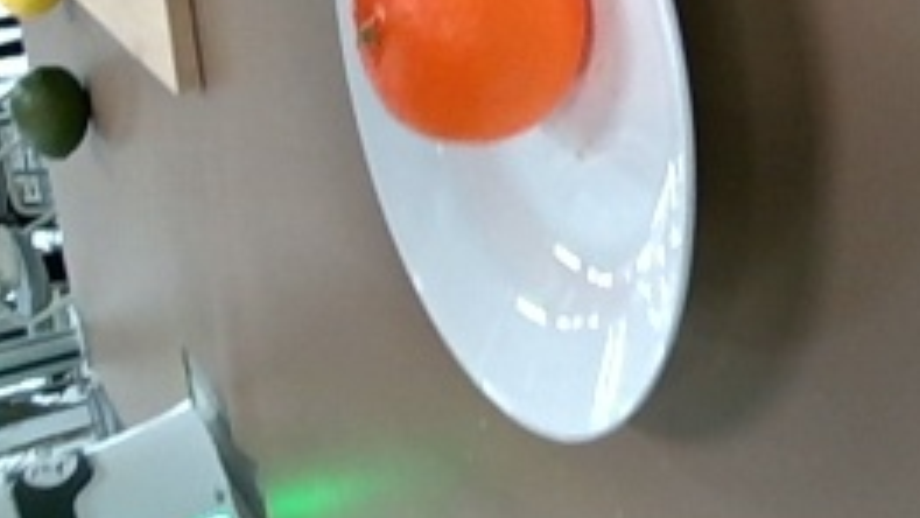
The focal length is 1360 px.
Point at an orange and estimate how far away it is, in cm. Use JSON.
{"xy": [473, 12], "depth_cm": 36.9}
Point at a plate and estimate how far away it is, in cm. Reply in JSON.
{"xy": [571, 274], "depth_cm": 42.7}
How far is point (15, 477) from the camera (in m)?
0.977
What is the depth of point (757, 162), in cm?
34.8
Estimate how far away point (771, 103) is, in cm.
33.8
